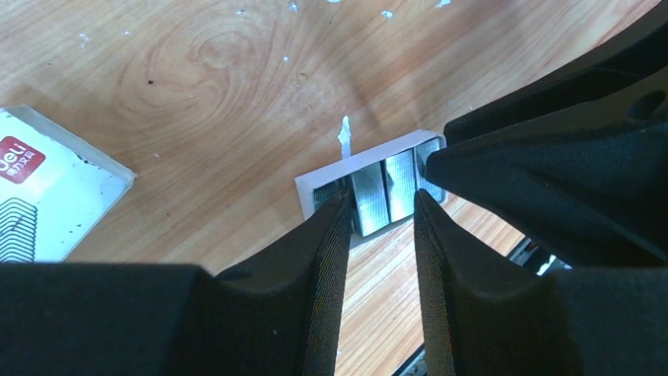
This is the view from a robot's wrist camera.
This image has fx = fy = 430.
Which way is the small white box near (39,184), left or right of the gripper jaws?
Left.
